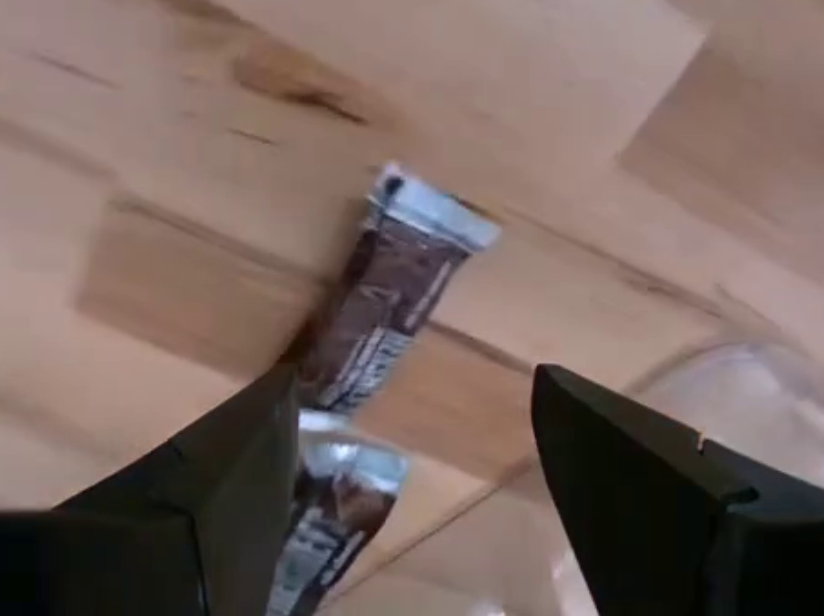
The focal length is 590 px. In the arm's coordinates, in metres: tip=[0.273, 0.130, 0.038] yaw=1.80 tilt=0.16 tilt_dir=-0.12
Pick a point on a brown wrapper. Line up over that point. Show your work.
Brown wrapper: pixel (422, 233)
Where the gripper would land: (420, 278)
Gap right in the image ≈ 0.000 m
Gap up in the image ≈ 0.011 m
Image right, in the arm's axes = (cos(yaw), sin(yaw)) = (cos(1.80), sin(1.80)) = (-0.227, 0.974)
Image up, in the arm's axes = (-sin(yaw), cos(yaw)) = (-0.974, -0.227)
Move = gap right · image right + gap up · image up = 0.000 · (-0.227, 0.974) + 0.011 · (-0.974, -0.227) = (-0.011, -0.002) m
New position = tip + move = (0.273, 0.130) + (-0.011, -0.002) = (0.262, 0.128) m
Length of the move = √((-0.011)² + (-0.002)²) = 0.011 m
Already lined up (within 0.02 m)? 0.011 < 0.02, so yes
